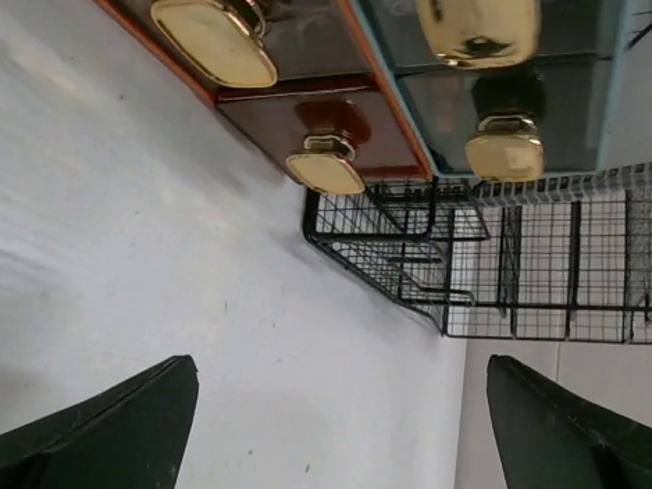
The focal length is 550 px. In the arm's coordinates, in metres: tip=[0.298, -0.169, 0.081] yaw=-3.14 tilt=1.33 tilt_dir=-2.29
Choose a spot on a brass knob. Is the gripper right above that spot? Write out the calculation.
Brass knob: pixel (480, 10)
Where the gripper would land: (112, 351)
Offset right in the image ≈ 0.004 m
Offset up in the image ≈ 0.090 m
Image right, in the arm's axes = (cos(yaw), sin(yaw)) = (cos(-3.14), sin(-3.14)) = (-1.000, -0.002)
Image up, in the arm's axes = (-sin(yaw), cos(yaw)) = (0.002, -1.000)
Move = offset right × image right + offset up × image up = 0.004 × (-1.000, -0.002) + 0.090 × (0.002, -1.000) = (-0.004, -0.090) m
New position = tip + move = (0.298, -0.169) + (-0.004, -0.090) = (0.294, -0.259) m
Distance to move = √((-0.004)² + (-0.090)²) = 0.090 m
Lined up (within 0.02 m)? 0.090 ≥ 0.02, so no
